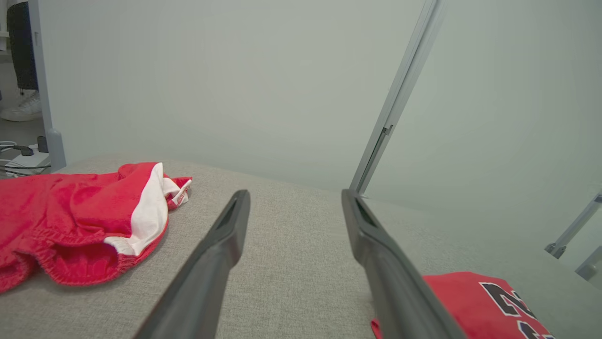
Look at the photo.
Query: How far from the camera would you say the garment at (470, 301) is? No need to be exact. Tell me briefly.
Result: 24 centimetres or so.
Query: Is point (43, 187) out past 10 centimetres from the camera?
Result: Yep.
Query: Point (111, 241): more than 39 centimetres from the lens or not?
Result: Nope.
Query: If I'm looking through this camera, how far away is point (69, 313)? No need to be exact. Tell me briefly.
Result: Somewhere near 17 centimetres.
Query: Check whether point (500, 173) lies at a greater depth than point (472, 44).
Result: Yep.
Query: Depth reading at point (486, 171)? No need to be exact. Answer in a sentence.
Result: I'd estimate 83 centimetres.
